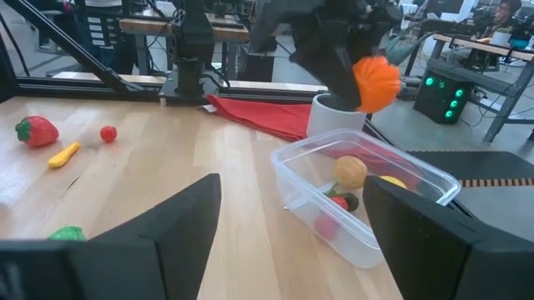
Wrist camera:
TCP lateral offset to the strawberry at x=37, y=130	34.3cm to the left
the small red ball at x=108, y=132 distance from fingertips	41.7cm
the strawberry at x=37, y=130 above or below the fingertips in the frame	above
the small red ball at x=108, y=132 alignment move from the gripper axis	26.4cm to the left, 7.4cm down
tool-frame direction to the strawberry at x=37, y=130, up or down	down
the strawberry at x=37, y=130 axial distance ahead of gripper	27.5cm
